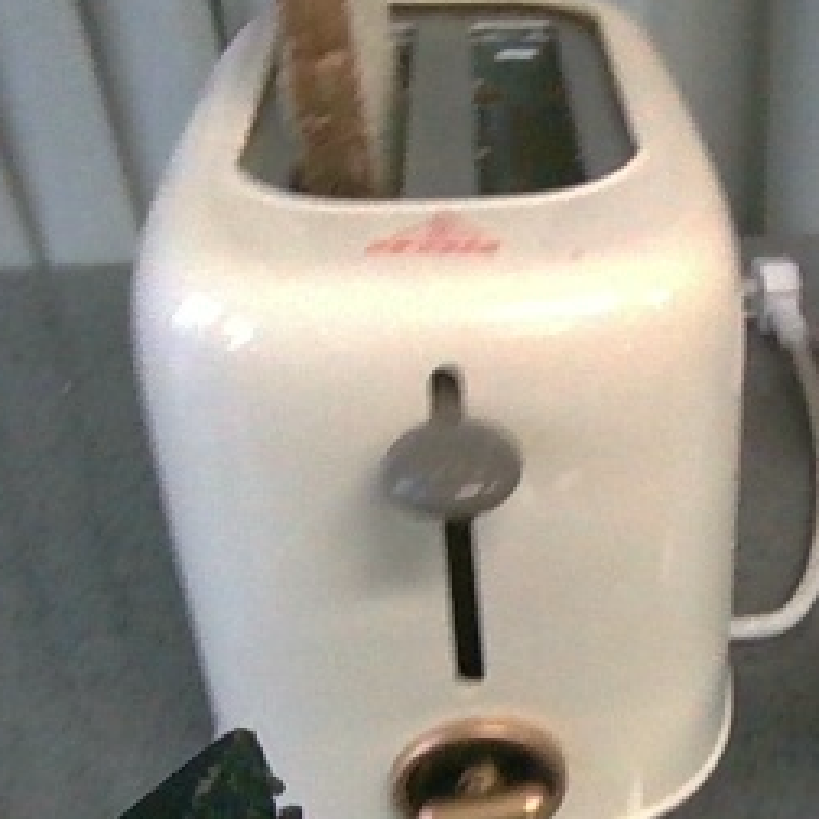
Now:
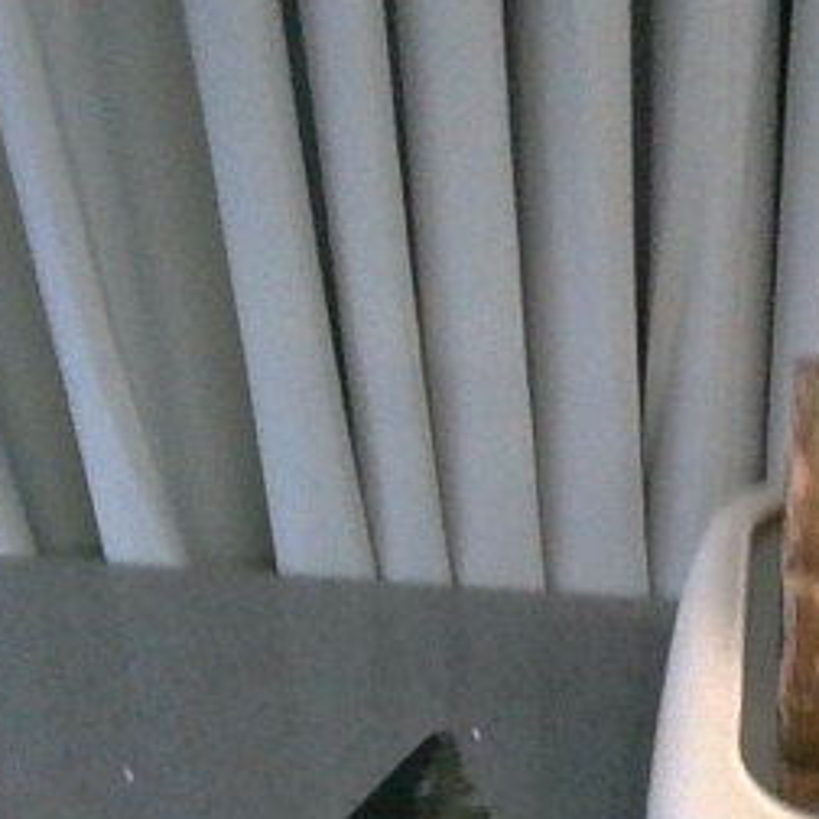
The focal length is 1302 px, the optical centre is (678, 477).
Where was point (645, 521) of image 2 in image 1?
hidden
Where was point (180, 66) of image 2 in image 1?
out of view
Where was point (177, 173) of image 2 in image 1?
out of view
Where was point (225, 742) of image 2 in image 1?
out of view
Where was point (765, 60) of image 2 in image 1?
out of view
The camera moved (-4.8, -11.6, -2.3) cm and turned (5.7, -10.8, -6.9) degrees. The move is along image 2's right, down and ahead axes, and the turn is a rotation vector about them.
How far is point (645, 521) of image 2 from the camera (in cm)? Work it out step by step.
In image 1: hidden, so can't triangulate
Depth by eye: about 63.4 cm
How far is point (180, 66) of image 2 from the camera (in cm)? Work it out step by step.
In image 1: out of view, so can't triangulate
Depth by eye: about 54.3 cm
